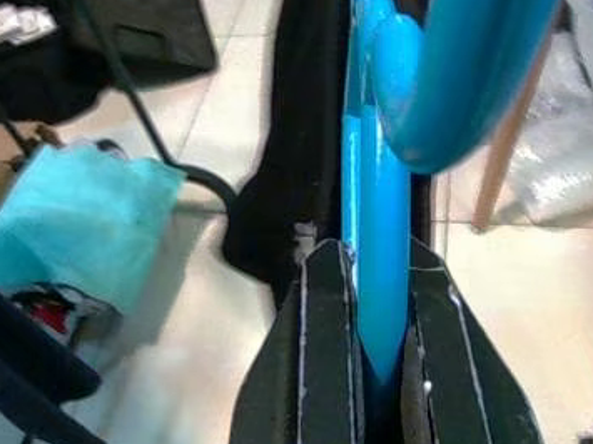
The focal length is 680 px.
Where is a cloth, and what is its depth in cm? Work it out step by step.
Location: (82, 209)
Edge pixels: (7, 198), (154, 254)
Apparent span = √((154 − 7)² + (254 − 198)²) = 157 px
Actual span ≈ 25.3 cm
Distance = focal length × actual span / apparent span = 680 × 25.3 / 157 = 109.6 cm
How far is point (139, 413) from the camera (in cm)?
106.2
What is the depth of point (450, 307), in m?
0.081
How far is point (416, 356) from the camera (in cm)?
7.6
